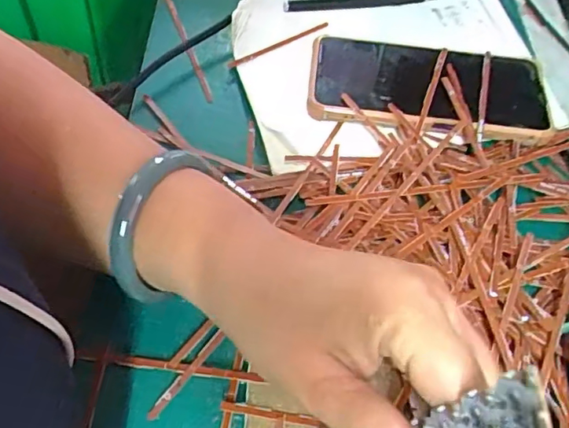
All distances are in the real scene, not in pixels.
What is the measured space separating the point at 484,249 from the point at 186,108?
21.5 centimetres

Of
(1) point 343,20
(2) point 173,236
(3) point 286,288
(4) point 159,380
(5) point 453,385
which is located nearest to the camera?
(5) point 453,385

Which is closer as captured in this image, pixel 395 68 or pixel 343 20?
pixel 395 68

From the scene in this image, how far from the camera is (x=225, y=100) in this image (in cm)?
38.3

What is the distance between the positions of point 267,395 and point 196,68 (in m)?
0.24

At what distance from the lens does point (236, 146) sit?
368 millimetres

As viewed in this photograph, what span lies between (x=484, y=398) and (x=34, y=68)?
24.5 cm

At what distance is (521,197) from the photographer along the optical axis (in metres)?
0.34

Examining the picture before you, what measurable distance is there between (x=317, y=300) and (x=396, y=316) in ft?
0.09

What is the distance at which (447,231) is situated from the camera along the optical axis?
1.016ft

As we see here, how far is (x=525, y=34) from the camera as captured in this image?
0.46m

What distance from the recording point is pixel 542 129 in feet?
1.18

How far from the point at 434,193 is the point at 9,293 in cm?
23.5

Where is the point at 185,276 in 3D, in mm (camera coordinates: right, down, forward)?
(-41, 26, 232)

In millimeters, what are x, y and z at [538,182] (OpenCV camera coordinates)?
(157, -19, 345)

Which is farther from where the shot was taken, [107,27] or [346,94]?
[107,27]

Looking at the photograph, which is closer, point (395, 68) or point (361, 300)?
point (361, 300)

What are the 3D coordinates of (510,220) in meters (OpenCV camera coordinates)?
(0.133, 0.004, 0.328)

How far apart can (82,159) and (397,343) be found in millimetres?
157

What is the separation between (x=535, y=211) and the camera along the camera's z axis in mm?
339

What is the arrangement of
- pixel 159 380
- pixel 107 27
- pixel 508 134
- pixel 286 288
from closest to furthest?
pixel 286 288
pixel 159 380
pixel 508 134
pixel 107 27

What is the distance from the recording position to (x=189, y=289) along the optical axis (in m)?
0.23

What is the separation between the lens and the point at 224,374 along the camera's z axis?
0.27m
